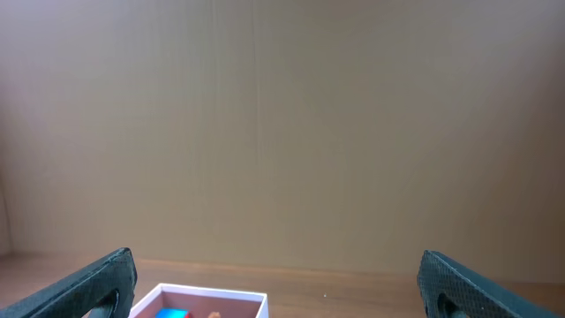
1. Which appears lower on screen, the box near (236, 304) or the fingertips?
the box near (236, 304)
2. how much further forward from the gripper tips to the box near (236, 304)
about 9 inches
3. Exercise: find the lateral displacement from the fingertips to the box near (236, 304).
left 3 inches
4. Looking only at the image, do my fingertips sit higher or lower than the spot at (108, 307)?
higher
